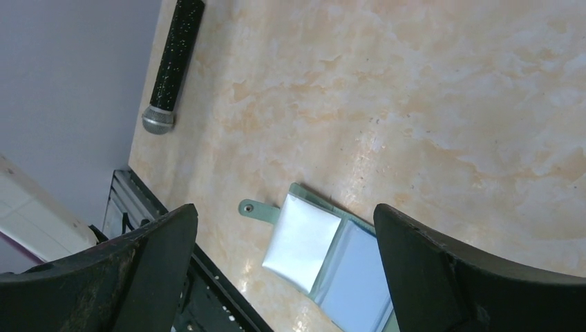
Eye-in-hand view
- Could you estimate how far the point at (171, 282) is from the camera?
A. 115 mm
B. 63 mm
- A
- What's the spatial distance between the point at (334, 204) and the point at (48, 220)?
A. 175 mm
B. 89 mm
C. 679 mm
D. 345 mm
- D
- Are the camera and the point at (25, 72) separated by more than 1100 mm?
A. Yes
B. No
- B
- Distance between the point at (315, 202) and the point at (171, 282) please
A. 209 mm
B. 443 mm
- A
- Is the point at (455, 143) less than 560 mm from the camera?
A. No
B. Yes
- B
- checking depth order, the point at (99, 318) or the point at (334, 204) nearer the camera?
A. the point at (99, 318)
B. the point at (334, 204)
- A
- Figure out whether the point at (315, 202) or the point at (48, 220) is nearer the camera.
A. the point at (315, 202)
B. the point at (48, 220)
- A
